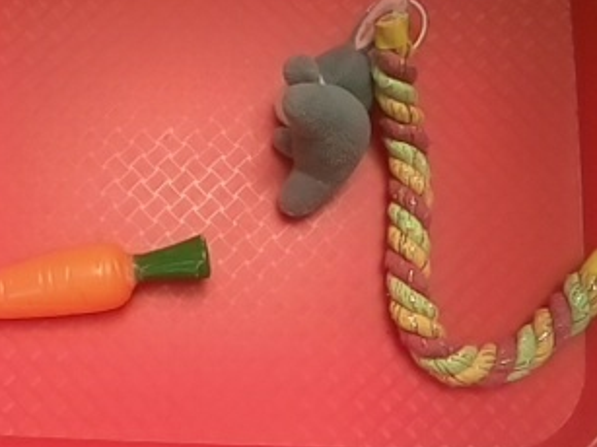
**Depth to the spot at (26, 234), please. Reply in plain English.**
The depth is 271 millimetres.

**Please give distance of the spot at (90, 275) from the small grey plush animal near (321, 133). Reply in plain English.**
I'd say 107 millimetres.

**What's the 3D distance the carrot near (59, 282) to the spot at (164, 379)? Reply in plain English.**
The distance is about 63 millimetres.

